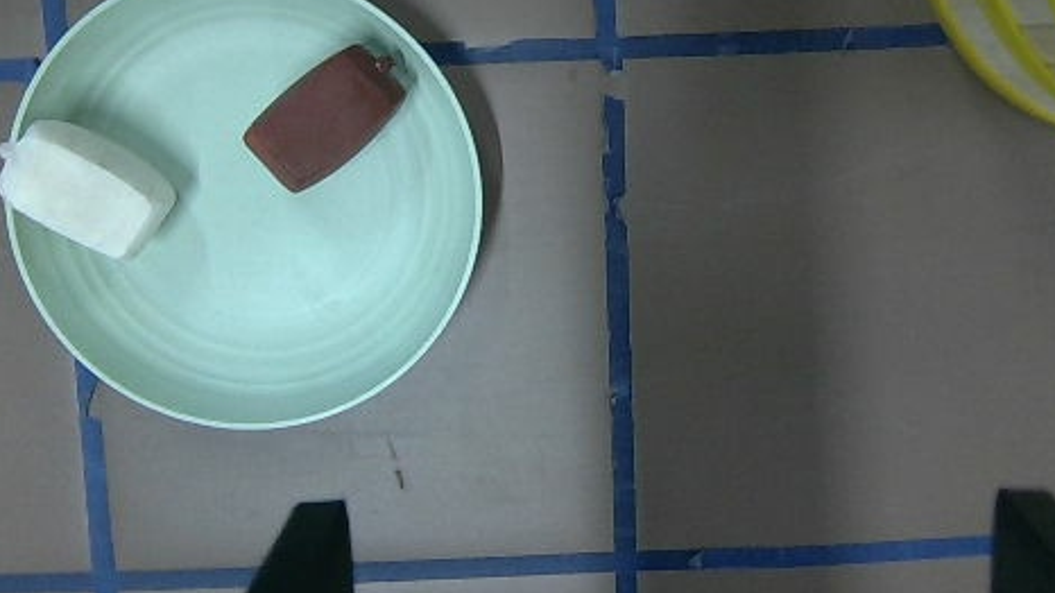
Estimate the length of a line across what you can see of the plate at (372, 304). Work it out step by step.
Physical size ~ 19.9 cm
Opposite edges: (26, 88), (457, 304)
Size in the image = sqrt((457 - 26)**2 + (304 - 88)**2) = 482 px
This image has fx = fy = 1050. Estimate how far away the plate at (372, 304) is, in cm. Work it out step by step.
Depth = focal length * physical size / size in the image = 1050 * 19.9 / 482 = 43.4 cm
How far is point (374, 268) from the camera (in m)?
0.468
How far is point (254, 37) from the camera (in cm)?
45.4
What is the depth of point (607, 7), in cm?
46.2
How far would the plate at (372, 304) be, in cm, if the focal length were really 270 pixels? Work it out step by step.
Depth = focal length * physical size / size in the image = 270 * 19.9 / 482 = 11.1 cm
